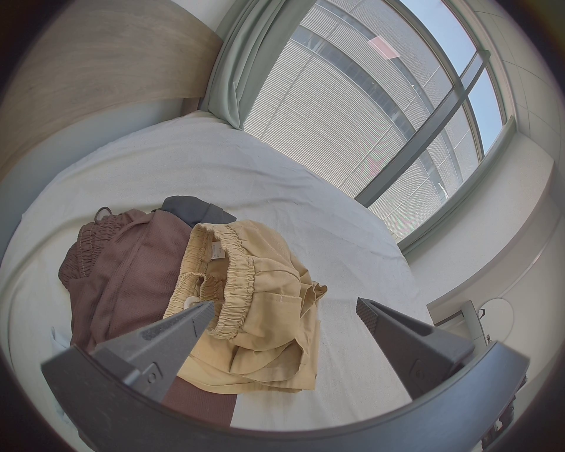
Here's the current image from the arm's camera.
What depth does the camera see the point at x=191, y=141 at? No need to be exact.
About 48 cm from the camera.
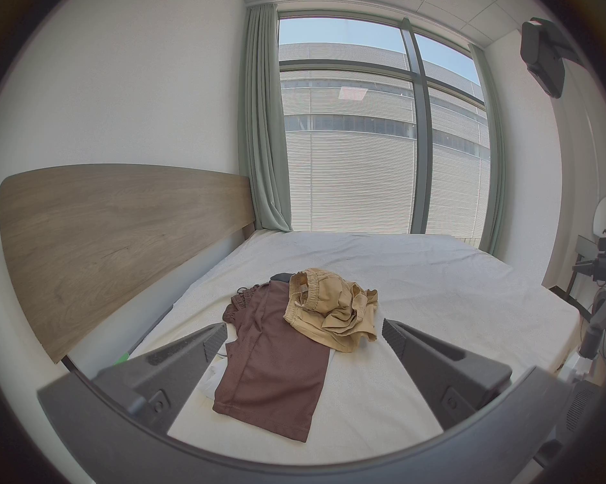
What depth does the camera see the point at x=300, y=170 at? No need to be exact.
About 142 cm from the camera.
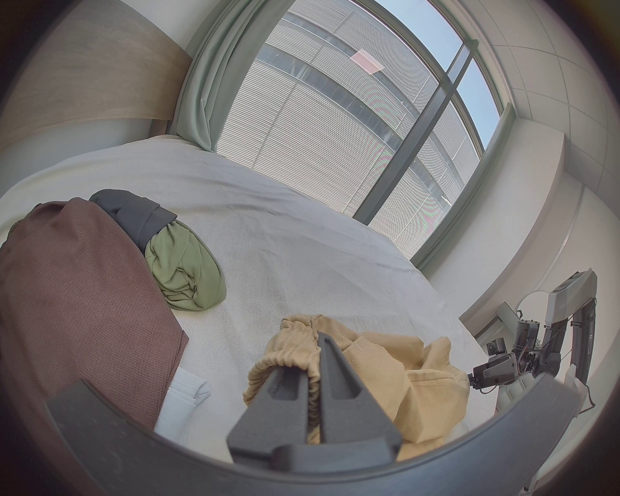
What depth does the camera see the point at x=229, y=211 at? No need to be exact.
About 40 cm from the camera.
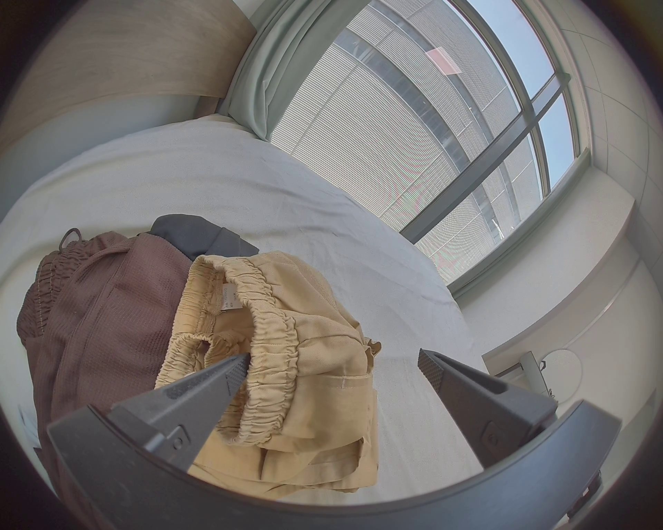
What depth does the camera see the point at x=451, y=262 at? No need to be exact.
About 169 cm from the camera.
